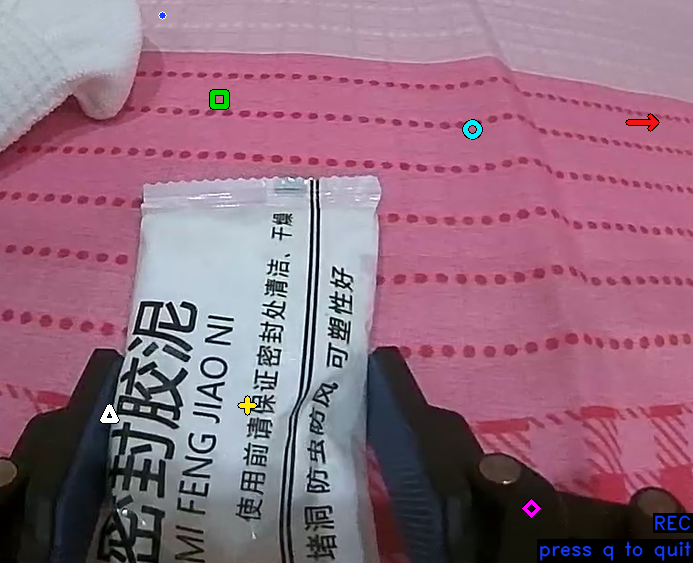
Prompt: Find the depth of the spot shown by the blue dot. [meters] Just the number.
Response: 0.20

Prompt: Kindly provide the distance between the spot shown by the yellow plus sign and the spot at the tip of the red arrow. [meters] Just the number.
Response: 0.19

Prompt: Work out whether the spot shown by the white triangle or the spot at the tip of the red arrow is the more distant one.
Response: spot at the tip of the red arrow

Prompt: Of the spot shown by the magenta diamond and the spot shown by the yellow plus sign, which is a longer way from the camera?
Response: spot shown by the yellow plus sign

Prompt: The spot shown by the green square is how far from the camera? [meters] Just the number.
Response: 0.17

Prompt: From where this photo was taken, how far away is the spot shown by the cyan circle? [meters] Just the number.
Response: 0.18

